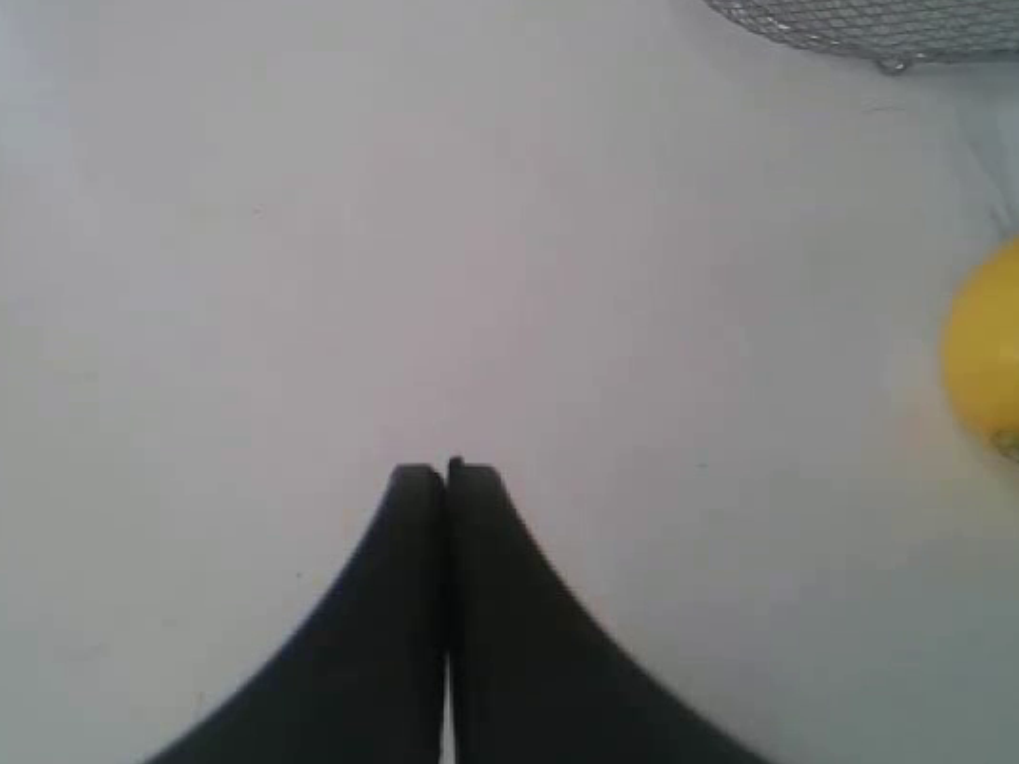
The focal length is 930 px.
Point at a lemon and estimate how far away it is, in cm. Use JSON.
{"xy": [999, 345], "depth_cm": 20.5}
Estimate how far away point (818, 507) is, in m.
0.225
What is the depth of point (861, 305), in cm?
26.4
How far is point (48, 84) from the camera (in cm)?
38.4
